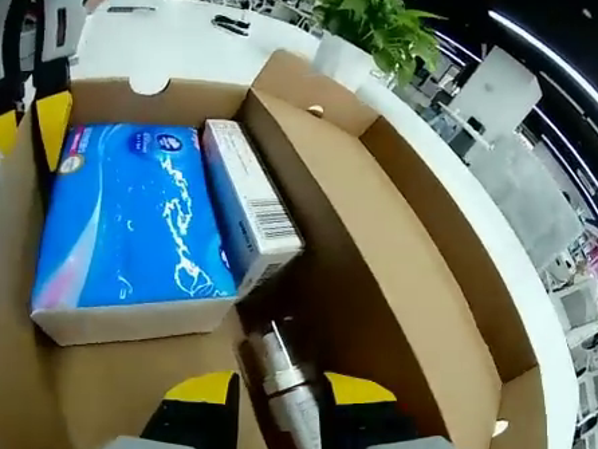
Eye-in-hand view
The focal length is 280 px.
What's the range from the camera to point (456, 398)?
Its depth is about 10.3 cm.

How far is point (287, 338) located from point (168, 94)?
Estimated: 17.6 cm.

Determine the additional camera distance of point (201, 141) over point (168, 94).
Roughly 2.7 cm.

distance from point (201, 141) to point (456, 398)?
Best guess: 22.6 cm.

